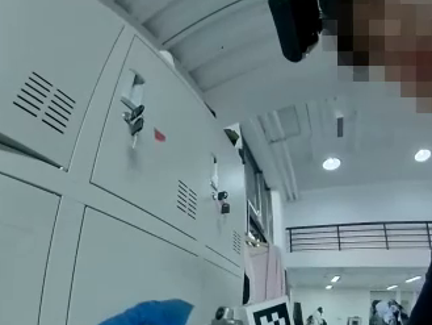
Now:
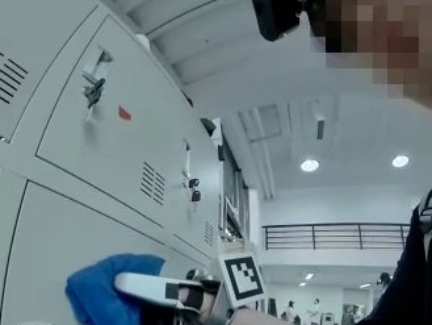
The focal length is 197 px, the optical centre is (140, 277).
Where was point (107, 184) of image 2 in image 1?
[149, 205]
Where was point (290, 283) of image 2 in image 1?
[316, 286]
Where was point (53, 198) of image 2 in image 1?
[106, 220]
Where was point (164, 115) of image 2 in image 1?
[193, 131]
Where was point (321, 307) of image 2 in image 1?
[347, 311]
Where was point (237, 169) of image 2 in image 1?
[257, 170]
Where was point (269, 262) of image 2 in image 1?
[294, 265]
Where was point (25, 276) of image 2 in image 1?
[86, 292]
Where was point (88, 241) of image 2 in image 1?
[136, 258]
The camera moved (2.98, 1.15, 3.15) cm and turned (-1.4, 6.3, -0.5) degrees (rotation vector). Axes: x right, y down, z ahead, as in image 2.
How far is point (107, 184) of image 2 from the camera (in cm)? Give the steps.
In image 1: (149, 205)
Lens distortion: too large to triangulate
Estimated depth ≈ 26.3 cm
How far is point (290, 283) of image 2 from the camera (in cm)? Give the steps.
In image 1: (316, 286)
Lens distortion: too large to triangulate
Estimated depth ≈ 519.8 cm
